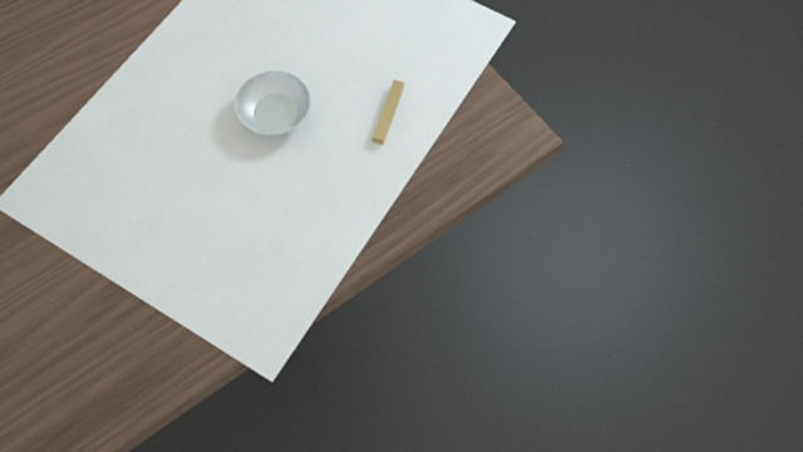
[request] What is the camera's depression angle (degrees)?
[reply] 66
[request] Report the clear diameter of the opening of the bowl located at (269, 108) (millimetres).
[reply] 87
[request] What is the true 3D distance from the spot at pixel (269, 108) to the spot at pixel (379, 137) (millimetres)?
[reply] 143
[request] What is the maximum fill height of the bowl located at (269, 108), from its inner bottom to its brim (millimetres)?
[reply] 22
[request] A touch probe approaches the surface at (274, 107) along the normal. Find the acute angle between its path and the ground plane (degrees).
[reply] 90
